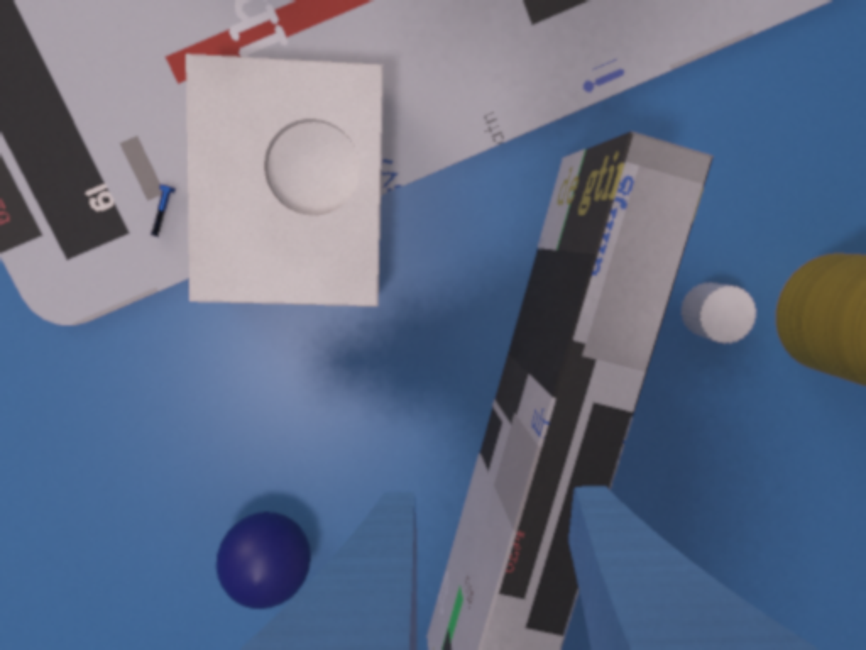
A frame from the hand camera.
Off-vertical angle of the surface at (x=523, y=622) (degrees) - 90 degrees
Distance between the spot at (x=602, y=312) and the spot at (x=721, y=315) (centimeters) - 7.9 cm
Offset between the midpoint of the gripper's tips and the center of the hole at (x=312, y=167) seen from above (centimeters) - 8.3 cm
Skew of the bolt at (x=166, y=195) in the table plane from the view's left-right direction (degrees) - 72 degrees
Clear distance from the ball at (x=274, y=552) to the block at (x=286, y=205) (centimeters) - 7.5 cm
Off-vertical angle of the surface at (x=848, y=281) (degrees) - 0 degrees
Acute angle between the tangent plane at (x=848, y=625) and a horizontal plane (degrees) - 0 degrees
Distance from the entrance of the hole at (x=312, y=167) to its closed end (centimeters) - 0.7 cm
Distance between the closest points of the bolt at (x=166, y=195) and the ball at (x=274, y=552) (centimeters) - 9.9 cm
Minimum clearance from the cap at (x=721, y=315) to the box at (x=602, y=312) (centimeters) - 3.5 cm
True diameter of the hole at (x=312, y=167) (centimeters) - 2.8 cm
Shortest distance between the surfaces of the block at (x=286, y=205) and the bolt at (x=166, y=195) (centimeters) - 1.2 cm
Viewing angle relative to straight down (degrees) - 9 degrees
